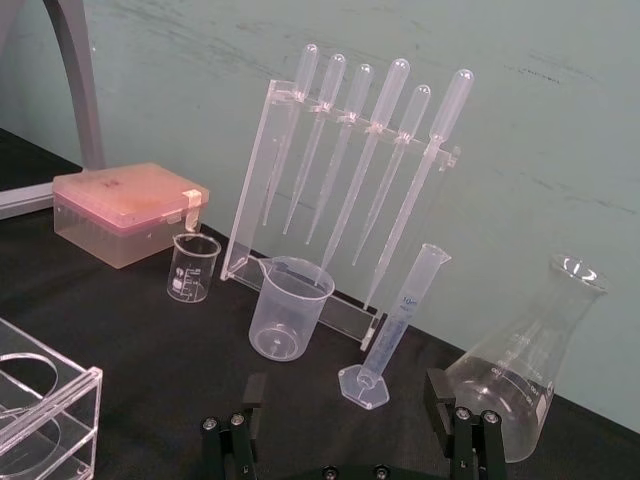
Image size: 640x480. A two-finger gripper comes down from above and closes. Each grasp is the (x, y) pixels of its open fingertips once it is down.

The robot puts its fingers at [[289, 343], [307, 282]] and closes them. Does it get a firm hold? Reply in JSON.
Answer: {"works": false, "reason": "blocked"}

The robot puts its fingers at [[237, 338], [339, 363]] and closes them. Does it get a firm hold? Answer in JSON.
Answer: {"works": false, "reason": "misses"}

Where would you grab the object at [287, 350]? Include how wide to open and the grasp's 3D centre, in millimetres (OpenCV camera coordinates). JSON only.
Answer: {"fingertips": [[237, 288], [334, 321]], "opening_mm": 82, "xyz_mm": [-31, 47, 318]}

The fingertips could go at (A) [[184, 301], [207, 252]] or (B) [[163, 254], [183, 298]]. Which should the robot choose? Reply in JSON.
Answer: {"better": "B", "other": "blocked"}

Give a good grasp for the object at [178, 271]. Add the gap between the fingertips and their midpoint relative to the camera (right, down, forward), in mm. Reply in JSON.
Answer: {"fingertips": [[155, 264], [227, 281]], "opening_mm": 62, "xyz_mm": [-114, 23, 340]}

